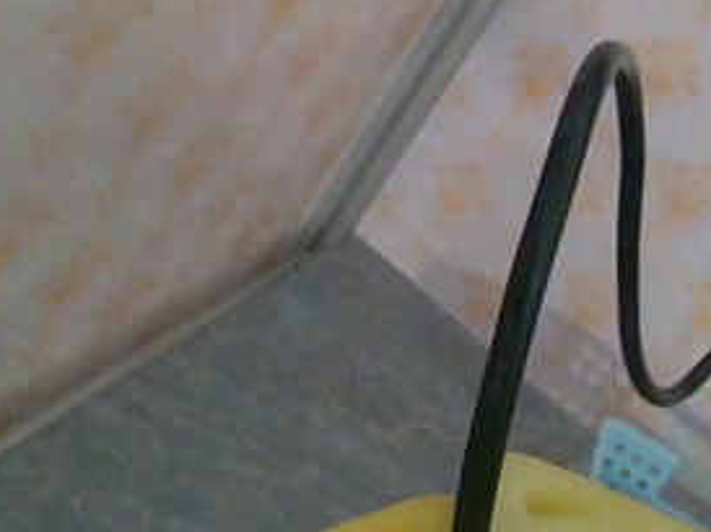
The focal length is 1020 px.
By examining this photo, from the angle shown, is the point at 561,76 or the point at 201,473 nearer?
the point at 201,473

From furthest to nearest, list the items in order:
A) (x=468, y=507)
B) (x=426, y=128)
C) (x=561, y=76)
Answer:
(x=426, y=128), (x=561, y=76), (x=468, y=507)

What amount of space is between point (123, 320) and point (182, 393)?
0.206 ft

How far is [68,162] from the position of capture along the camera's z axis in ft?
1.568

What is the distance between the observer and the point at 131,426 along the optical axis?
2.117 feet

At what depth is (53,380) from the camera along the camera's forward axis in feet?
2.151

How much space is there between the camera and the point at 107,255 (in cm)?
59.5

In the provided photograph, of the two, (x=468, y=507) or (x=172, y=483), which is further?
(x=172, y=483)

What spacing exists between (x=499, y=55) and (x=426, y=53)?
2.29 inches

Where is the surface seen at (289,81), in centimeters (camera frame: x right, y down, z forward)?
(-4.0, -11.3, 61.9)

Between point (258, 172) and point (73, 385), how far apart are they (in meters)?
0.176

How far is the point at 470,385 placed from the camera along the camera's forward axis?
2.705 feet

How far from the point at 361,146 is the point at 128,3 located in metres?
0.420

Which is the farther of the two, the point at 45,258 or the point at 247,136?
the point at 247,136

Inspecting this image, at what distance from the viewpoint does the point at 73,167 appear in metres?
0.485

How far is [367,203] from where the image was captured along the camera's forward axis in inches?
34.53

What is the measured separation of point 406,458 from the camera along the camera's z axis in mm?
733

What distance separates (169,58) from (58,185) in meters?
0.078

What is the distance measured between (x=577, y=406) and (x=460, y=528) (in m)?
0.799

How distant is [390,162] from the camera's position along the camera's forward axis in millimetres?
845

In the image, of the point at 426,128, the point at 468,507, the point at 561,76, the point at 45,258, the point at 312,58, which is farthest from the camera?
the point at 426,128

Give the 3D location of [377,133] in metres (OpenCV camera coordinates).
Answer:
(0.018, -0.107, 0.817)

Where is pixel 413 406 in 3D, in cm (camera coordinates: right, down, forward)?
(4.5, 10.2, 77.5)
